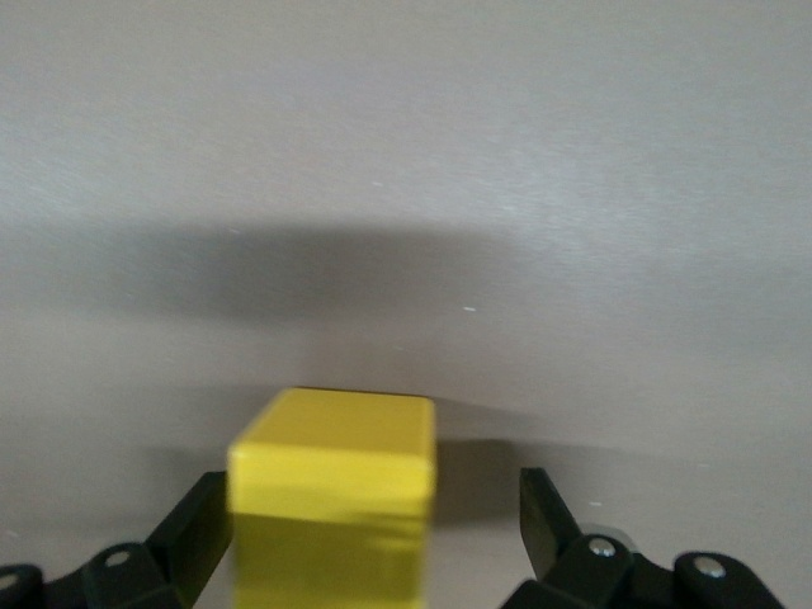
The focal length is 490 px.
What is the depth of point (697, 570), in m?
0.10
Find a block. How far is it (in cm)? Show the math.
Location: (334, 468)
Edges: (229, 498), (433, 498)
Size in the image = 433 - 229 = 204 px
Real size: about 5.1 cm
Depth = focal length * real size / size in the image = 490 * 5.1 / 204 = 12.2 cm
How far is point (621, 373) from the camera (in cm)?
16.0
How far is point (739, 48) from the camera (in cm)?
14.6
